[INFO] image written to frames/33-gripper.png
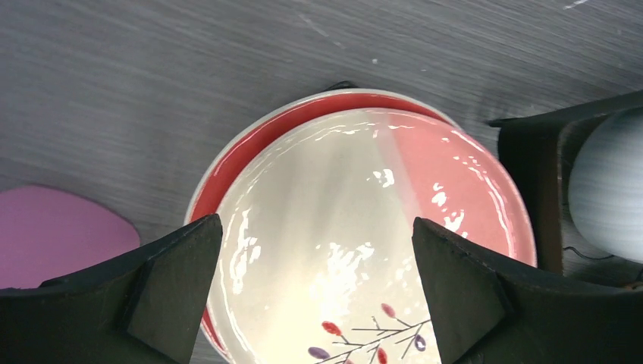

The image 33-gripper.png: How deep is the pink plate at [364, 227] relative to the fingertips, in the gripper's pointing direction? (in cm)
2.8 cm.
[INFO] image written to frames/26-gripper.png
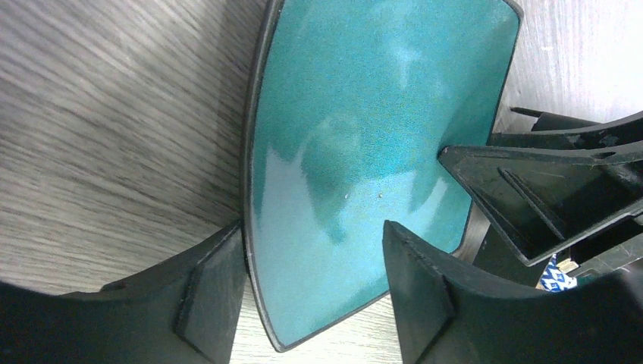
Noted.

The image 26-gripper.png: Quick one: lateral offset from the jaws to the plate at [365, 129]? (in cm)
2.5 cm right.
